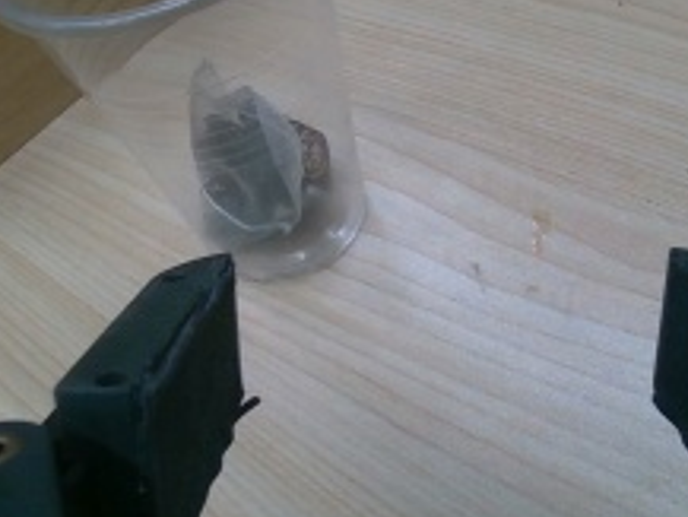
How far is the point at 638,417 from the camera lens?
15.2 centimetres

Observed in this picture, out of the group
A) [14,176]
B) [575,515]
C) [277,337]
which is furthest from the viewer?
[14,176]

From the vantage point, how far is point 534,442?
15.3 centimetres

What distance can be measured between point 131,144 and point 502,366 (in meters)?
0.10

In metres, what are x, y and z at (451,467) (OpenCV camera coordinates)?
(0.025, 0.047, 0.155)

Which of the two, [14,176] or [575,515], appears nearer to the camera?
[575,515]

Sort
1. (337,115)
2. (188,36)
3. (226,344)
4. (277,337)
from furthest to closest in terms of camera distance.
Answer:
(277,337) → (337,115) → (188,36) → (226,344)

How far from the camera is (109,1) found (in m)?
0.17

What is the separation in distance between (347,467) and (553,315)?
0.06 m

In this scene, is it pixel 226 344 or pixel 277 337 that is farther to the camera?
pixel 277 337

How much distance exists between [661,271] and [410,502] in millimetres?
86

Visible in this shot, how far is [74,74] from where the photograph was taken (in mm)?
134

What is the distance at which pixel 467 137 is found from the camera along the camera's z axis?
0.21m

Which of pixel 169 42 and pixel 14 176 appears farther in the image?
pixel 14 176

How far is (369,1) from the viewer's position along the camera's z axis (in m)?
0.26

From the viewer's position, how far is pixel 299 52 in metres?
0.14

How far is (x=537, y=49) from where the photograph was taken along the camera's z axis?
9.01 inches

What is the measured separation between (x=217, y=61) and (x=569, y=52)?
0.14m

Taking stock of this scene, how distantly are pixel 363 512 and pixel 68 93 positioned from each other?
18.9 centimetres

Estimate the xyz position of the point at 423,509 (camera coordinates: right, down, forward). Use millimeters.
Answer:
(18, 55, 151)

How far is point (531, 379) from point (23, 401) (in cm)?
13.2

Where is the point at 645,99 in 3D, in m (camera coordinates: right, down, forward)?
(0.093, -0.049, 0.206)

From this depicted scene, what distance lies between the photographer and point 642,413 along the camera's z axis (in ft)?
0.50
